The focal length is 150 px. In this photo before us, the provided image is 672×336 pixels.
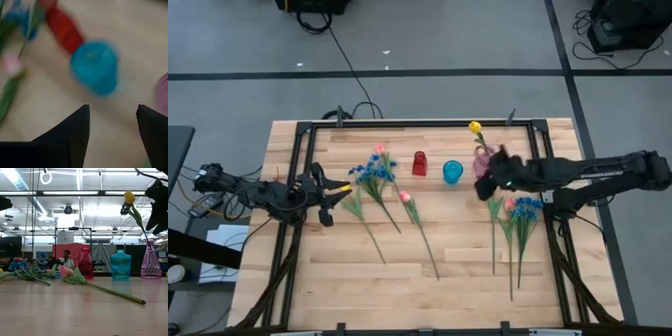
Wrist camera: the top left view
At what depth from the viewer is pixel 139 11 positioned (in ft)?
1.029

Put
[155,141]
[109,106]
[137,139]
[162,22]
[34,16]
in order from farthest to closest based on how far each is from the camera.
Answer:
[34,16] → [162,22] → [109,106] → [137,139] → [155,141]

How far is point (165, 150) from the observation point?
6.6 centimetres

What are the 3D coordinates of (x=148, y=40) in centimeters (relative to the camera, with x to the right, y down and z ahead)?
(12.5, -8.4, 28.2)

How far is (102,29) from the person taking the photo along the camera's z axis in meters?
0.324

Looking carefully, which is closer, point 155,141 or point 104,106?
point 155,141

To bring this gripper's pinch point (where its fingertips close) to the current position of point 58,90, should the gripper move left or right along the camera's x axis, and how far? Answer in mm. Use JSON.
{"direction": "left", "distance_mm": 70}

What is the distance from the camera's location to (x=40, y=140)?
0.060 meters

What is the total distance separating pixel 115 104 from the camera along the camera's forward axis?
0.254 m

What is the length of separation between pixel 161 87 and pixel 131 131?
88 millimetres

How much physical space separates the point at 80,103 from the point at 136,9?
23.5cm

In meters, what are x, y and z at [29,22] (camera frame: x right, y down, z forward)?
(-0.126, -0.144, 0.372)

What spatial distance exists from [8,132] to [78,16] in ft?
0.934

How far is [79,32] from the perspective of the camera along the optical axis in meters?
0.299

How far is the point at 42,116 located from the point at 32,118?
2.0 cm

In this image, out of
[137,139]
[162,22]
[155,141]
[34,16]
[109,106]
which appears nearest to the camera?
[155,141]

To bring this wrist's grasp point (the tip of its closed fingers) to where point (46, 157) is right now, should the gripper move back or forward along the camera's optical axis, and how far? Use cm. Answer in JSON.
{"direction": "back", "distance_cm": 6.7}

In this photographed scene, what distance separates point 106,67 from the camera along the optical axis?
19.0 cm

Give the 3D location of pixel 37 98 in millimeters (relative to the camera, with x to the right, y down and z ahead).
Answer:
(-89, 28, 304)

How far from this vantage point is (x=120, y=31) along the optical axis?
0.309 metres

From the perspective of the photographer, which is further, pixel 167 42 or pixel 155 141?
pixel 167 42

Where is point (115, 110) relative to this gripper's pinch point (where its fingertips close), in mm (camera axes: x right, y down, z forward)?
(31, 24, 144)

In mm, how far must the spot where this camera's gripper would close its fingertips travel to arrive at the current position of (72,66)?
118

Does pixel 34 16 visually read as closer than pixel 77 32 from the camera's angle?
No

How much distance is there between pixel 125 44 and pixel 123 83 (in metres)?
0.084

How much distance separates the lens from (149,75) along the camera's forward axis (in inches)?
10.07

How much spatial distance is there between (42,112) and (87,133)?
0.213 m
